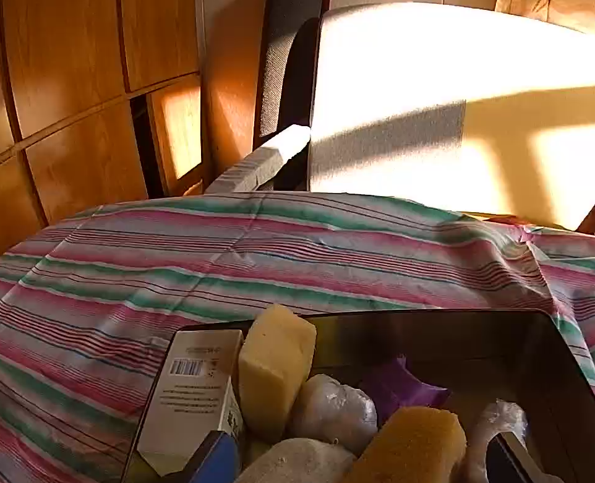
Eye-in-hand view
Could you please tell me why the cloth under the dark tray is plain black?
The cloth is not plain black; it has pink, green and white stripes.
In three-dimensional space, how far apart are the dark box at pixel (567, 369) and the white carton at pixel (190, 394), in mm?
247 mm
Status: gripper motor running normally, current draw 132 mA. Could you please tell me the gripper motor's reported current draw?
The reported current draw is 132 mA.
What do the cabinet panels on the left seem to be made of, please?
They seem to be made of wood.
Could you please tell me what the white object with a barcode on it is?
It is a small white carton.
